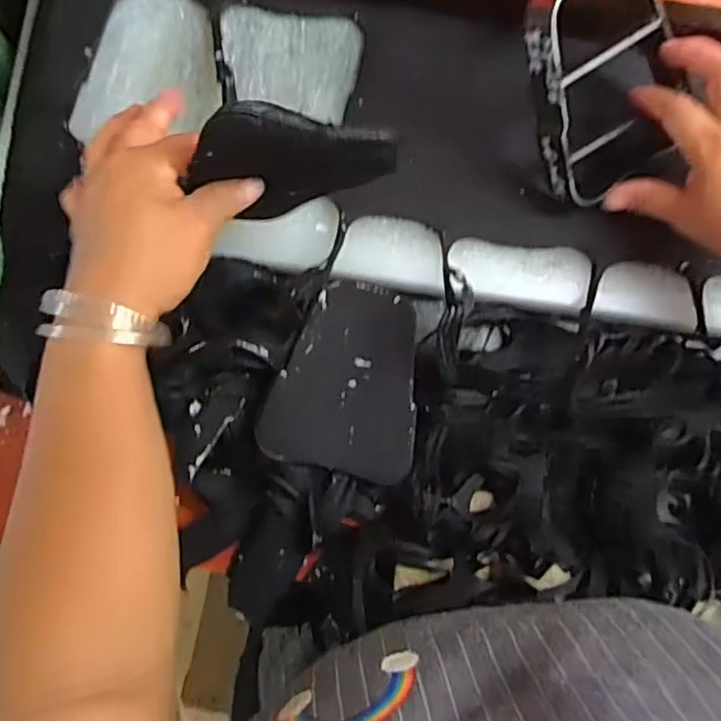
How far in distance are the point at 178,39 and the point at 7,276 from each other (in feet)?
0.708

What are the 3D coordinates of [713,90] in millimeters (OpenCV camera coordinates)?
(220, -169, 405)

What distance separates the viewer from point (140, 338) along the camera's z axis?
32.9cm

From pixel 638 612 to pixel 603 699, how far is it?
72 millimetres

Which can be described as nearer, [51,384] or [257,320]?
[51,384]

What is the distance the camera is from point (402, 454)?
453 millimetres

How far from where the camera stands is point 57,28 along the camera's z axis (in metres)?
0.458

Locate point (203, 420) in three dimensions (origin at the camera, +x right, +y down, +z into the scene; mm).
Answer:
(-109, 42, 450)

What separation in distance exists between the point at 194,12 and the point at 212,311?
0.747 ft

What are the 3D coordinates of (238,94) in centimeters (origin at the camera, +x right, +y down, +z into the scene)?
(-9.2, -19.9, 48.0)

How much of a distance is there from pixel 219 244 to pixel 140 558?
0.767ft

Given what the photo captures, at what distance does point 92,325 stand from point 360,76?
0.293 metres

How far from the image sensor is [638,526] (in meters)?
0.419

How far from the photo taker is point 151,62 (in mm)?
476

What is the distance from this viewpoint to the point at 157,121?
0.368 m

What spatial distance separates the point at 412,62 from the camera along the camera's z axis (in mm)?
480

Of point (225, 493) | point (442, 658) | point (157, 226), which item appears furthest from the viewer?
point (225, 493)

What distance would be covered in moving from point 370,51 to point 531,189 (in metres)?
0.159

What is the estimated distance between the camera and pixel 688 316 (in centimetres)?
48.7

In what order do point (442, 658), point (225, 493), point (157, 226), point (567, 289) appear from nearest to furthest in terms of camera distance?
point (442, 658) → point (157, 226) → point (225, 493) → point (567, 289)

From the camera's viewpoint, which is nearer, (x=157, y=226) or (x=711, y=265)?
(x=157, y=226)

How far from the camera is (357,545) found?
1.460ft
